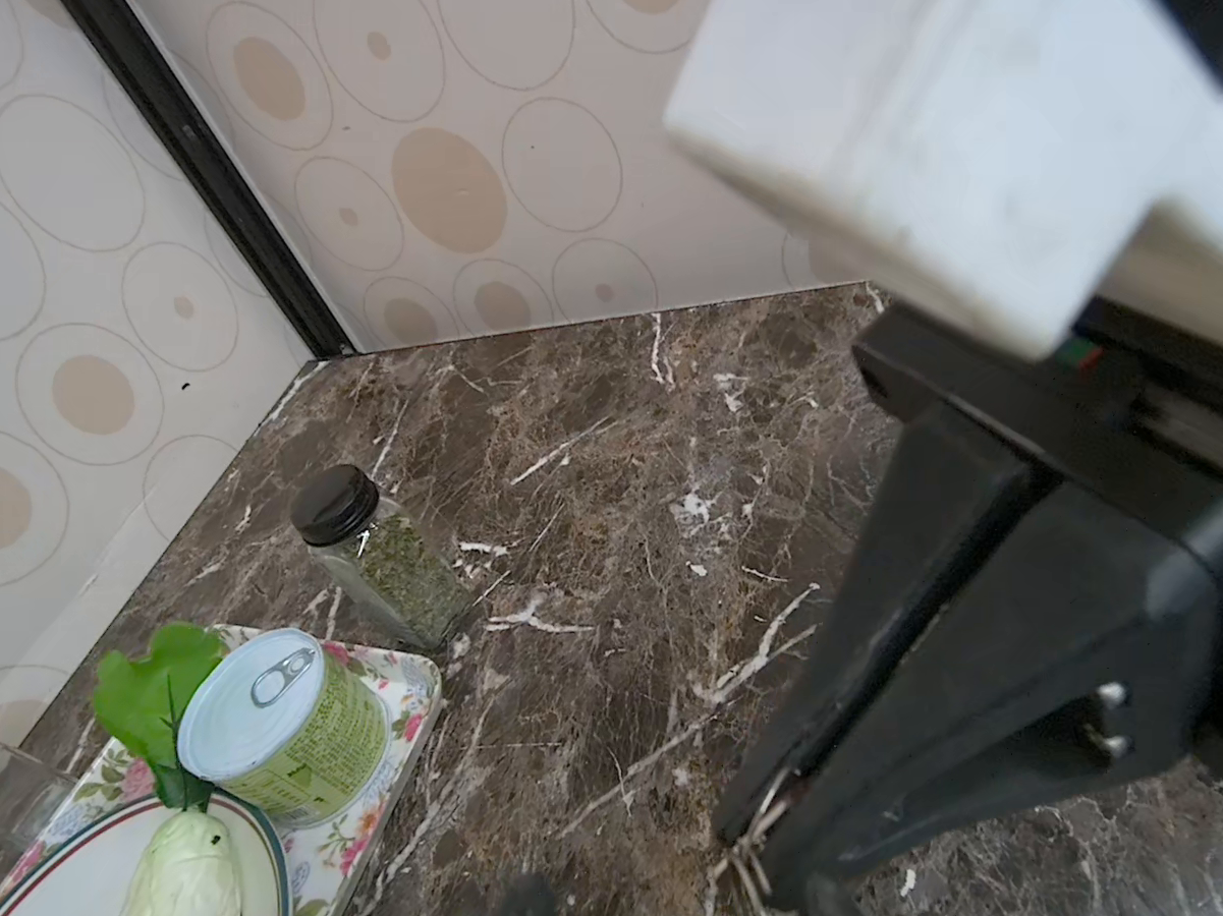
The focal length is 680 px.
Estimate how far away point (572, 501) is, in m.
0.456
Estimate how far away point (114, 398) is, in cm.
55.4
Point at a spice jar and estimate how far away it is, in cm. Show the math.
Pixel: (378, 553)
Opposite edges: (331, 468), (434, 649)
Apparent size = √((434 - 331)² + (649 - 468)²) = 208 px
Physical size ≈ 11.3 cm
Depth = focal length · physical size / apparent size = 680 · 11.3 / 208 = 36.9 cm
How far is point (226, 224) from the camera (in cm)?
63.8
